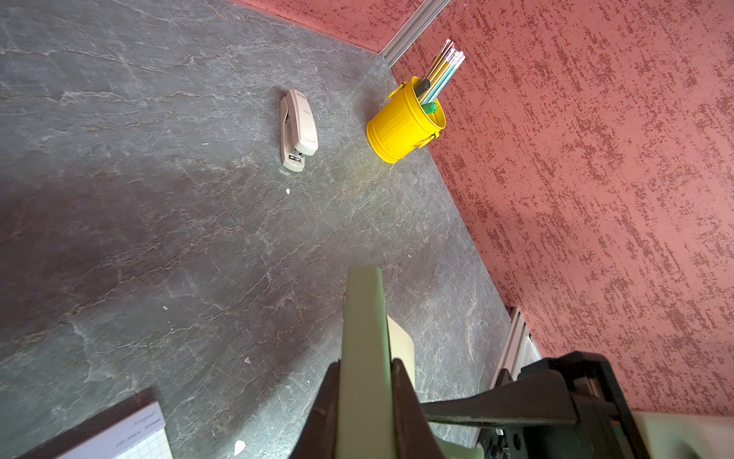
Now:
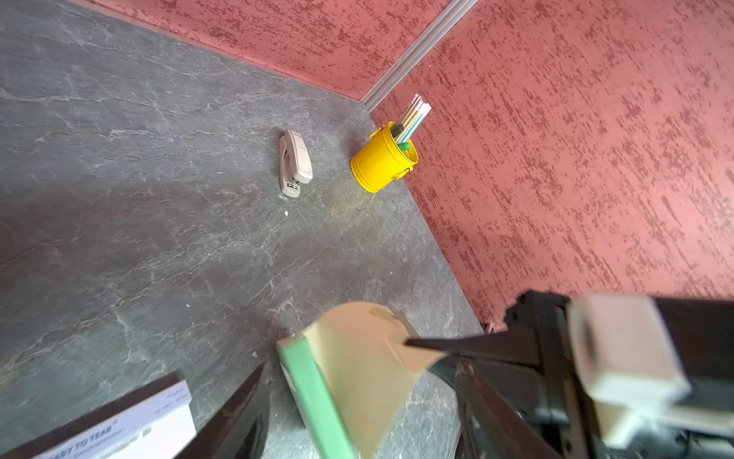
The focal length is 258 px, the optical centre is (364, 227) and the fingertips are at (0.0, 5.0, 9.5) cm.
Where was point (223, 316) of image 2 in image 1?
[209, 318]
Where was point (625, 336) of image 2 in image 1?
out of view
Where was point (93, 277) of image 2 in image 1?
[41, 280]
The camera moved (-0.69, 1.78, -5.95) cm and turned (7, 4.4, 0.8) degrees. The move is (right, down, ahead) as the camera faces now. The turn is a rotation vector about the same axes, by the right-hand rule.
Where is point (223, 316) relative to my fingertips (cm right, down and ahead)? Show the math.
Same point in image 1: (209, 318)
Lens distortion: small
Corrected for the turn = (209, 318) rotated by (-7, -4.4, -0.8) degrees = (173, 364)
Parallax in x = 173 − 223 = -50 px
Pixels from centre = 173 − 364 = -191 px
Depth = (focal length × move right − pixels from centre × move ahead) ÷ parallax = (258 × (-0.69) − (-191) × (-5.95)) ÷ (-50) = (-178.02 − 1136.45) ÷ (-50) = -1314.47 ÷ (-50) = 26.3 cm
Right of the camera ≈ -14.3 cm
Down from the camera ≈ 8.5 cm
From the fingertips = (right, down, depth) − fingertips = (-14.3, 8.5, 26.3) − (0.0, 5.0, 9.5) = (-14.3, 3.5, 16.8) cm
Is that point where the fingertips would close? no
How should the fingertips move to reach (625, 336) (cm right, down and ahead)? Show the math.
Same point in image 1: out of view, so can't triangulate
Depth by eye ≈ 9.1 cm
Right of the camera ≈ 9.2 cm
Down from the camera ≈ 3.6 cm
From the fingertips = (right, down, depth) − fingertips = (9.2, 3.6, 9.1) − (0.0, 5.0, 9.5) = (9.2, -1.4, -0.4) cm
Is that point where the fingertips would close? no
